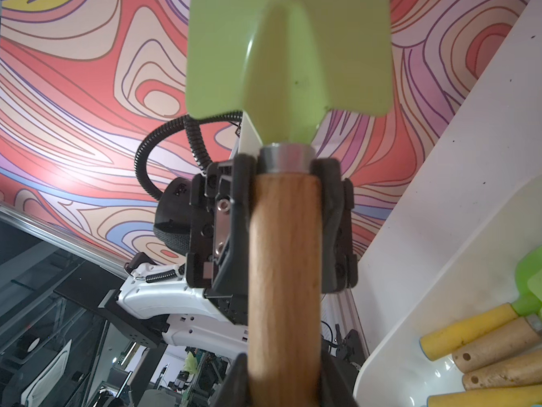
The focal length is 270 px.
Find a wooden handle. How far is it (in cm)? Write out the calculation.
Position in the image: (283, 263)
Endpoints: (248, 298), (320, 298)
Apparent size = 320 - 248 = 72 px
Physical size ~ 2.1 cm
Depth = focal length * physical size / apparent size = 270 * 2.1 / 72 = 7.9 cm
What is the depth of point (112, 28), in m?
0.568
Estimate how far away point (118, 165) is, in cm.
67.0
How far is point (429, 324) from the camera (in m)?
0.319
